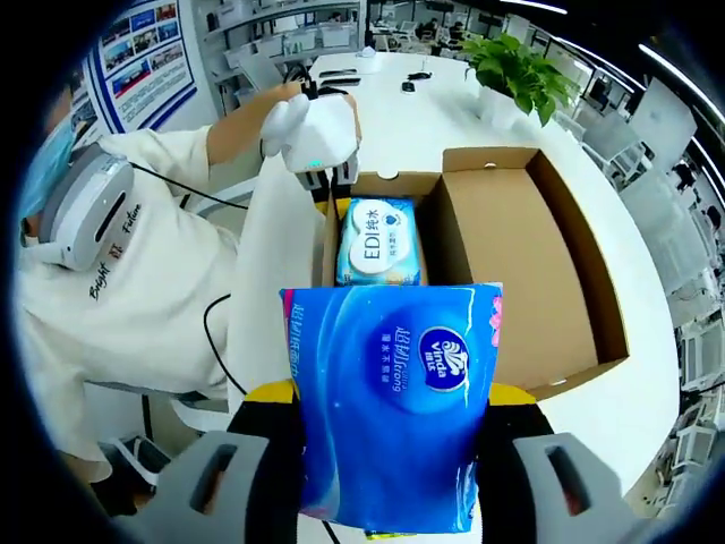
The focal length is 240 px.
Q: Which one's further back, the surface at (361, 475) or the surface at (263, 239)?
Options: the surface at (361, 475) | the surface at (263, 239)
A: the surface at (263, 239)
Q: Which one's further back, the surface at (215, 243) or the surface at (486, 144)?
Options: the surface at (486, 144) | the surface at (215, 243)
A: the surface at (486, 144)
Q: Which one's further back, the surface at (515, 261) or the surface at (252, 231)?
Options: the surface at (252, 231) | the surface at (515, 261)
A: the surface at (252, 231)
Q: Does the surface at (557, 280) sit beyond the 300 millimeters mark from the camera?
Options: No | Yes
A: No
Q: Based on this photo, what's the distance between the surface at (252, 231) and the surface at (557, 280)?
Options: 452 millimeters | 716 millimeters
A: 452 millimeters
